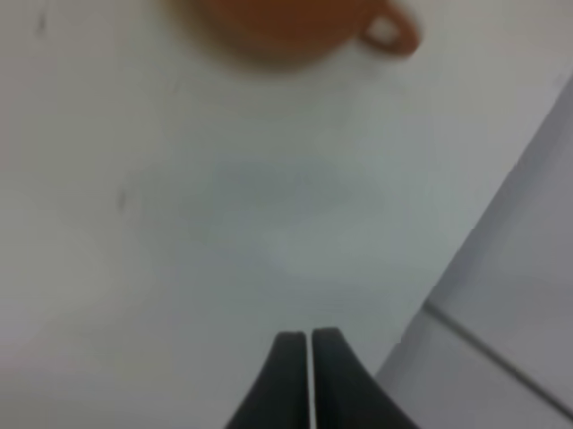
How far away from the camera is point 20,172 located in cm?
24.0

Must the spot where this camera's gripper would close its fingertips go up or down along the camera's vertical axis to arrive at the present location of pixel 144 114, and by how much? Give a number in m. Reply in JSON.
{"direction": "up", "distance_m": 0.077}

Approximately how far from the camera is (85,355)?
0.284 meters

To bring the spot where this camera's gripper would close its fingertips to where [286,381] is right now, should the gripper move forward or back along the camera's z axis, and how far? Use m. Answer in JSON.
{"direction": "back", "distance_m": 0.028}

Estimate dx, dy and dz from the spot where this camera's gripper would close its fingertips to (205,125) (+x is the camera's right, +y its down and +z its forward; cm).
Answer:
(-4.3, -7.4, 14.7)

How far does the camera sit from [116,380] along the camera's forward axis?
0.974 ft

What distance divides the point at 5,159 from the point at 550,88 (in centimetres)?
32.8

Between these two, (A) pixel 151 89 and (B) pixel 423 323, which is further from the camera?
(B) pixel 423 323

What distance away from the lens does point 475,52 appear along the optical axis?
1.073ft

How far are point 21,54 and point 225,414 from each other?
0.748 feet

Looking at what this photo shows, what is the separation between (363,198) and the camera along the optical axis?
323 mm

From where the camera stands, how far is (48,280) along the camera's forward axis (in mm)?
261

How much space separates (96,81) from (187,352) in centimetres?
15.5

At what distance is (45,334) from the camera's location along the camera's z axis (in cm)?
27.1

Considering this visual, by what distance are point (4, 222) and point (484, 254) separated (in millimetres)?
284

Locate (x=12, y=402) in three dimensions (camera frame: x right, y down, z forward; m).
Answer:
(-0.139, 0.094, 0.277)

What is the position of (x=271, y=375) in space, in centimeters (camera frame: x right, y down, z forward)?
(-0.3, 2.8, 9.4)

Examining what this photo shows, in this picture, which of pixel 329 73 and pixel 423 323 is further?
pixel 423 323

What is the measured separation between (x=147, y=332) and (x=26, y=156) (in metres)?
0.111

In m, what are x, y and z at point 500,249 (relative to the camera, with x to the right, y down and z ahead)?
(0.138, 0.022, 0.357)

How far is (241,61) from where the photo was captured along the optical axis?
264mm

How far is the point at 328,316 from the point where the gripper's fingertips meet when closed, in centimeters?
22.7

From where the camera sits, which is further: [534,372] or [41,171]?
[534,372]

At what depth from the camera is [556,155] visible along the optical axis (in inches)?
14.21

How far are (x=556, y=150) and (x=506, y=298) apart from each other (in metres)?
0.106
